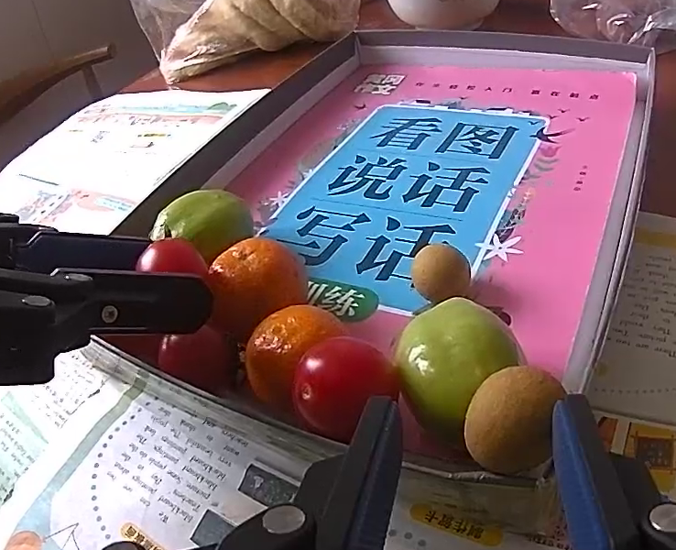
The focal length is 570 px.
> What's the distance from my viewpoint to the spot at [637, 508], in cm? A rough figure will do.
7 cm
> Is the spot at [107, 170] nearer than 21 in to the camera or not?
Yep
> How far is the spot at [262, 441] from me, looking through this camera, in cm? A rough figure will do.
19 cm
